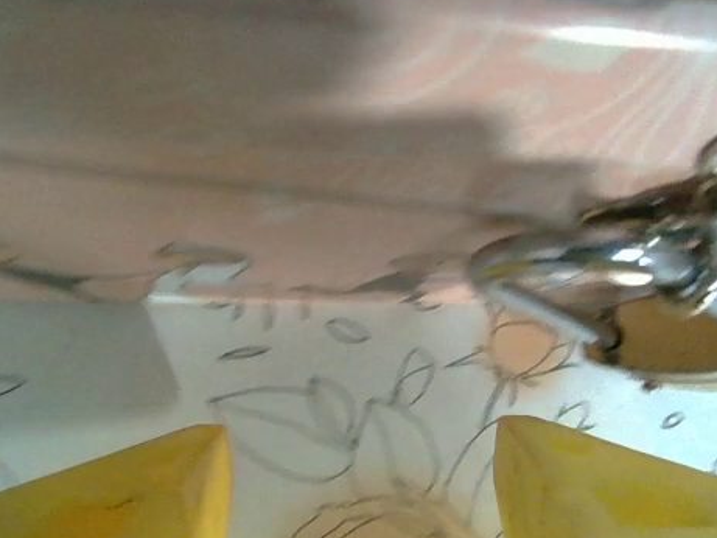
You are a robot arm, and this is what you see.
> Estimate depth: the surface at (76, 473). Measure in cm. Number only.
8
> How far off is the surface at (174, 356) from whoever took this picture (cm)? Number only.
11
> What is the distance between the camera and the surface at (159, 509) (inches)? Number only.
3
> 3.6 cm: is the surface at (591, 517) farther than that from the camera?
Yes
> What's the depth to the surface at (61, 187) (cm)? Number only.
6
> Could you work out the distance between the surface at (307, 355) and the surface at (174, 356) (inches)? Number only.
1
